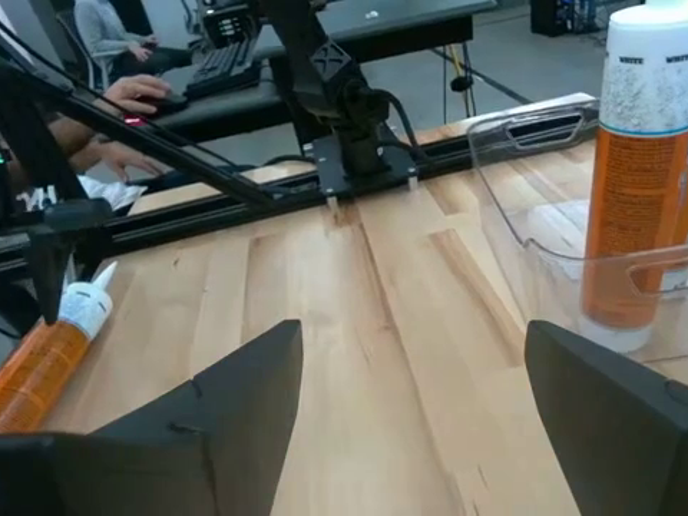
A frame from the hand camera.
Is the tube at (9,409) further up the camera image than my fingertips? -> No.
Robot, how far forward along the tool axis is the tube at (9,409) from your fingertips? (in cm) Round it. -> 19 centimeters ahead.
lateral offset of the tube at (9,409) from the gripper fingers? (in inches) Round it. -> Roughly 11 inches to the left for the tube at (9,409).
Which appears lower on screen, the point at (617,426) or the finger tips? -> In the image, the point at (617,426) appears lower than the finger tips.
